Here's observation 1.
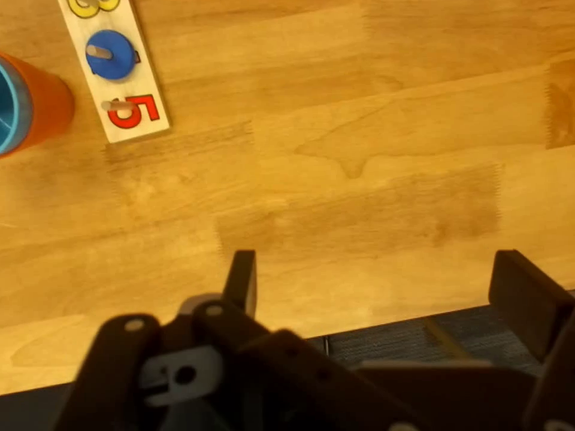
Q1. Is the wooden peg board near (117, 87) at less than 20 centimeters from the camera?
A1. no

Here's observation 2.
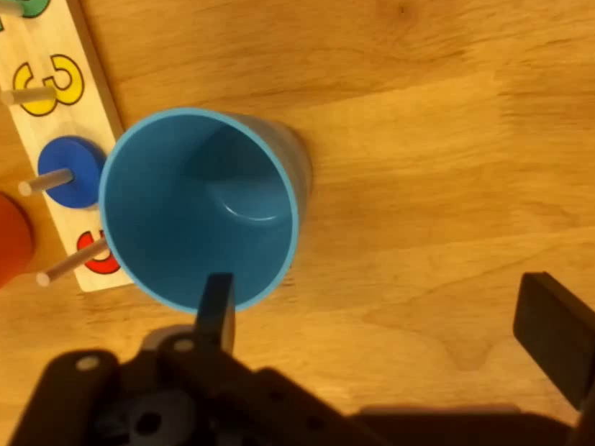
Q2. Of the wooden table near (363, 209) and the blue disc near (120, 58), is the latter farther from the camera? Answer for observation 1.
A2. no

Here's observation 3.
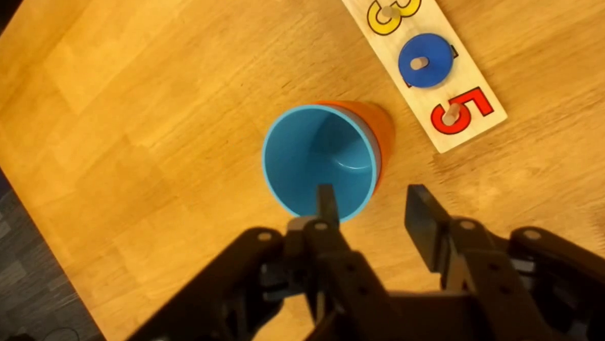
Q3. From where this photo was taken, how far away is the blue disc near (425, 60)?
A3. about 26.0 centimeters

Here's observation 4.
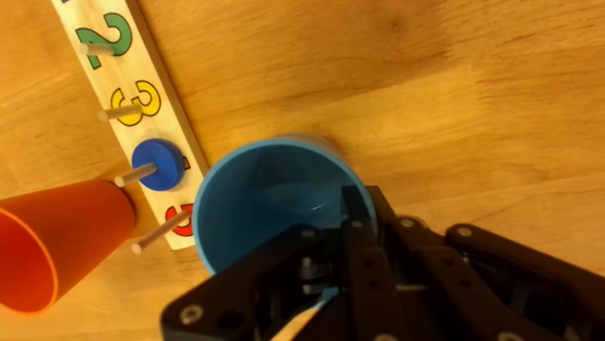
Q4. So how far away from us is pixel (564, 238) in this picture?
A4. about 20.8 centimeters

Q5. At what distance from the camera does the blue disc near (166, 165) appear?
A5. about 23.9 centimeters

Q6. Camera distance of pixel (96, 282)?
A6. about 32.3 centimeters

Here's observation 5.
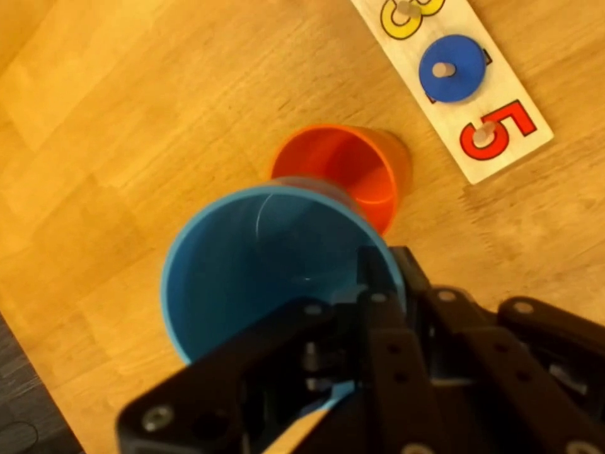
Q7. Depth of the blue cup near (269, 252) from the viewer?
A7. about 21.9 centimeters

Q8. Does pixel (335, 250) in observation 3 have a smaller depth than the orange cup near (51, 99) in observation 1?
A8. yes

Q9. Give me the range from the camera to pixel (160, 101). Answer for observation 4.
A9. about 23.6 centimeters

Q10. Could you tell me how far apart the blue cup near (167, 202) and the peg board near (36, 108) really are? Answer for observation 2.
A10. about 9.8 centimeters

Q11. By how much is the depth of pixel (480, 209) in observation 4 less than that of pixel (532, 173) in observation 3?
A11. 6.2 centimeters

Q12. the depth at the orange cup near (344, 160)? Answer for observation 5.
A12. about 31.5 centimeters

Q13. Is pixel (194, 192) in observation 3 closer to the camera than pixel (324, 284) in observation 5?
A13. no

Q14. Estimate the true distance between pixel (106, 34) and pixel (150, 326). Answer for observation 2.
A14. about 16.4 centimeters

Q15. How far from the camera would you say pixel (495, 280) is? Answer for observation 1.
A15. about 15.8 centimeters

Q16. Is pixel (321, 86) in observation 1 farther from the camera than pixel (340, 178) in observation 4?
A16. yes

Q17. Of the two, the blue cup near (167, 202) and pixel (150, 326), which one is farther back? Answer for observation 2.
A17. pixel (150, 326)

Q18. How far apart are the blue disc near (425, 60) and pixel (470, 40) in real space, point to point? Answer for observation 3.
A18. about 4.0 centimeters

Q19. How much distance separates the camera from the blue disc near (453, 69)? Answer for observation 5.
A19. about 26.5 centimeters

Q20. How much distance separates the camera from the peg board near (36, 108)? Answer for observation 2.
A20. about 27.4 centimeters

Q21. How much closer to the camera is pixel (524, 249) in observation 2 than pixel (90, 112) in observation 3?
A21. 20.7 centimeters

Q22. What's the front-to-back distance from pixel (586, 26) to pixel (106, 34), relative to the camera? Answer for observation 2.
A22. about 4.4 centimeters

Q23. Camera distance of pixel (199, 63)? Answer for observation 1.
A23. about 37.9 centimeters

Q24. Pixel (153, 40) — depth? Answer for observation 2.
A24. about 26.3 centimeters

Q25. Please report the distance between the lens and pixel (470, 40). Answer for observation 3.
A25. about 27.0 centimeters

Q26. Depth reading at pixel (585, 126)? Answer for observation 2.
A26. about 23.4 centimeters

